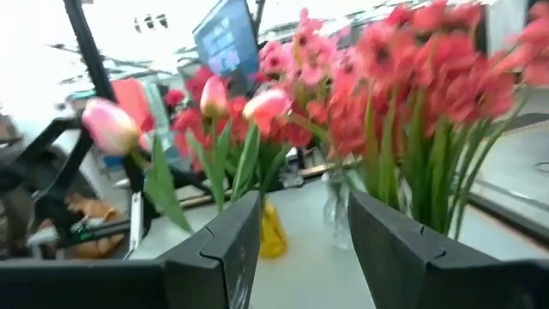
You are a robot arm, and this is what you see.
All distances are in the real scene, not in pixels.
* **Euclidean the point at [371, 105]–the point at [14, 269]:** 21 cm.
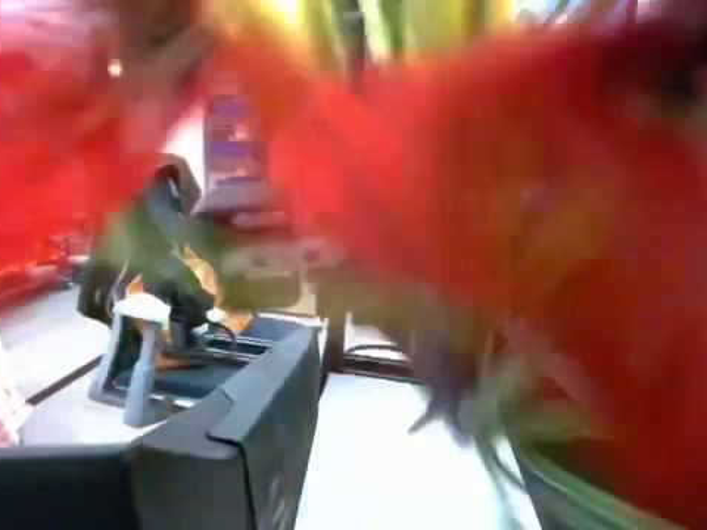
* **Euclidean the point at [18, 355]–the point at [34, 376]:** 29 cm.
